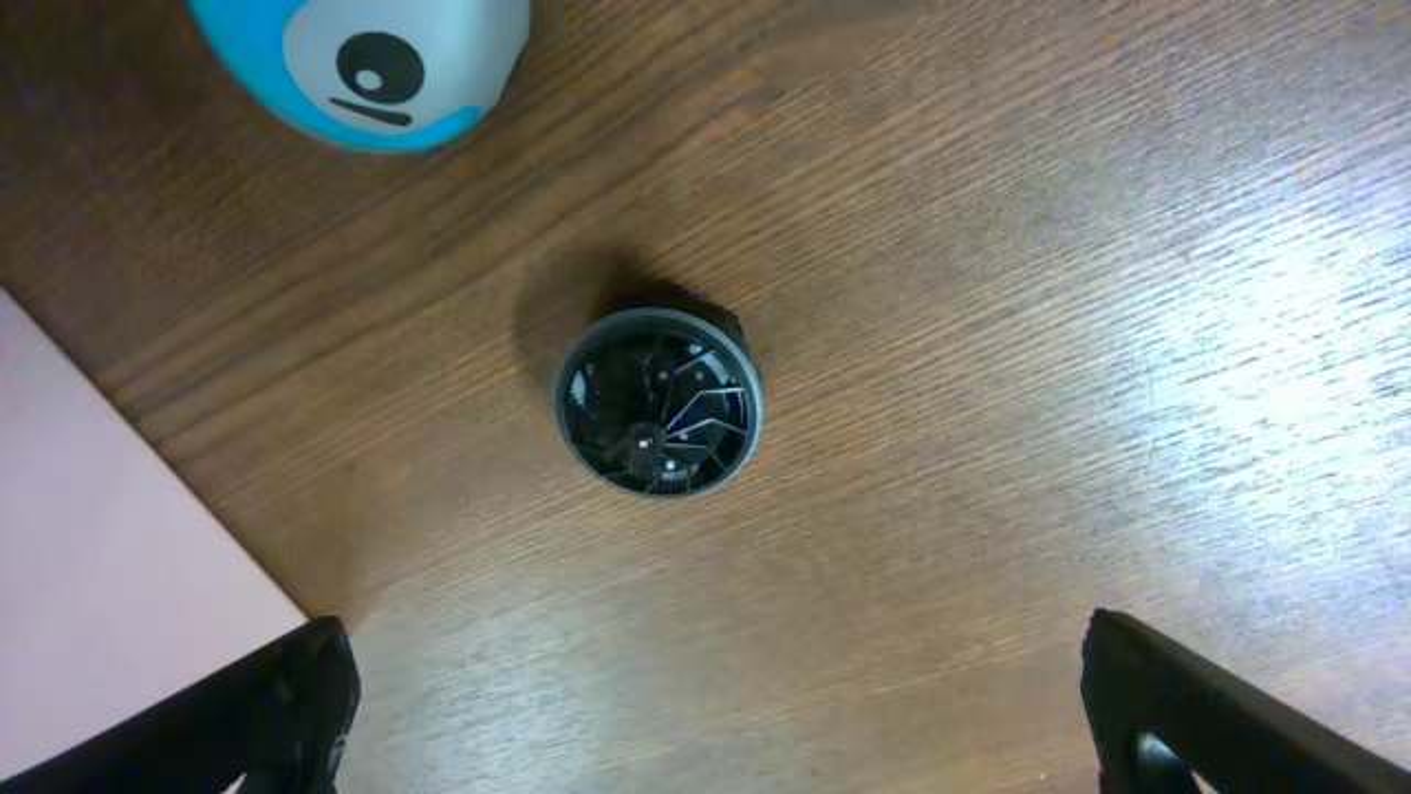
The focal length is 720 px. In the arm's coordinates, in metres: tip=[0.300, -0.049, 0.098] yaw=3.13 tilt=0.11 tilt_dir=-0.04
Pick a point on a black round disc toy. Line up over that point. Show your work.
Black round disc toy: at (658, 395)
Going straight down, the gripper lands at: (740, 392)
Error right in the image ~ -0.020 m
Error up in the image ~ -0.001 m
Image right, in the arm's axes = (cos(yaw), sin(yaw)) = (cos(3.13), sin(3.13)) = (-1.000, 0.012)
Image up, in the arm's axes = (-sin(yaw), cos(yaw)) = (-0.012, -1.000)
Move = error right * image right + error up * image up = -0.020 * (-1.000, 0.012) + (-0.001) * (-0.012, -1.000) = (0.020, 0.001) m
Target = tip + move = (0.300, -0.049) + (0.020, 0.001) = (0.320, -0.048) m
Distance to move = sqrt(0.020**2 + 0.001**2) = 0.02002 m
Lined up already (within 0.02 m)? 0.02002 >= 0.02, so no
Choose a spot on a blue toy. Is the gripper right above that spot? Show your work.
Blue toy: at (380, 73)
Going straight down, the gripper lands at: (740, 392)
Error right in the image ~ -0.062 m
Error up in the image ~ 0.070 m
Image right, in the arm's axes = (cos(yaw), sin(yaw)) = (cos(3.13), sin(3.13)) = (-1.000, 0.012)
Image up, in the arm's axes = (-sin(yaw), cos(yaw)) = (-0.012, -1.000)
Move = error right * image right + error up * image up = -0.062 * (-1.000, 0.012) + 0.070 * (-0.012, -1.000) = (0.061, -0.071) m
Target = tip + move = (0.300, -0.049) + (0.061, -0.071) = (0.361, -0.120) m
Distance to move = sqrt(0.061**2 + (-0.071)**2) = 0.094 m
Lined up (within 0.02 m)? 0.094 >= 0.02, so no
